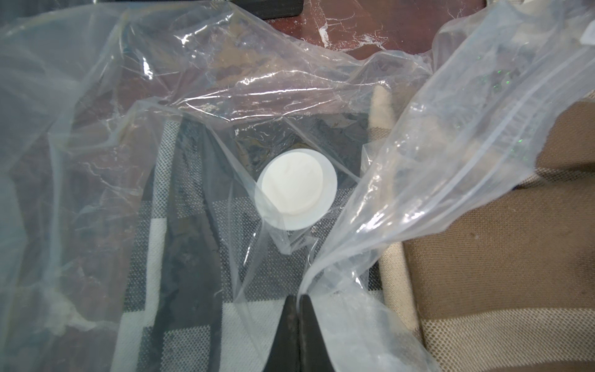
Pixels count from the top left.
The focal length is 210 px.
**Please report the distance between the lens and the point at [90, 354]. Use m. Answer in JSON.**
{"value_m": 0.154}

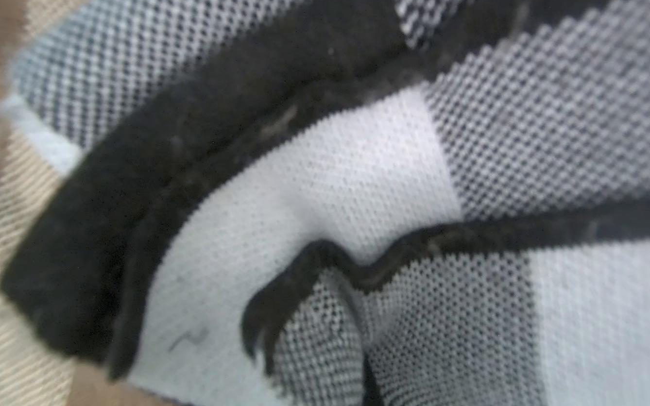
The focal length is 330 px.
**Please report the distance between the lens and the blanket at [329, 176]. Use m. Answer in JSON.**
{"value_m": 0.068}

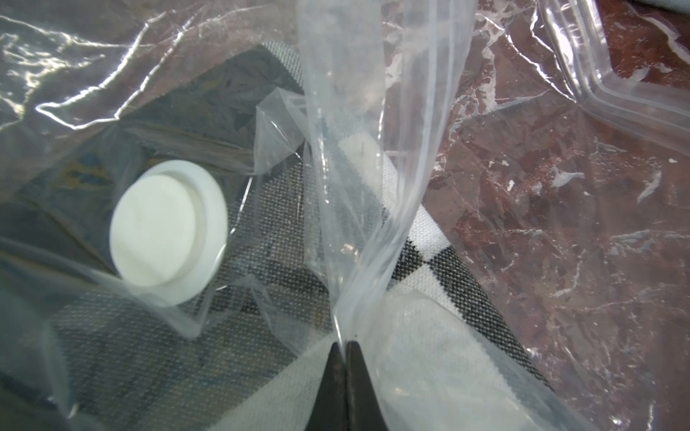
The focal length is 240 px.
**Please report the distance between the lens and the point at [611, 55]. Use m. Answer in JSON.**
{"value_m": 0.194}

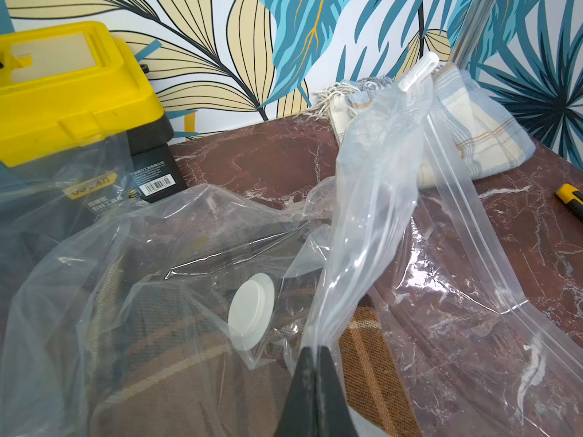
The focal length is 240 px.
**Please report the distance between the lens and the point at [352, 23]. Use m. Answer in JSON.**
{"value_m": 0.472}

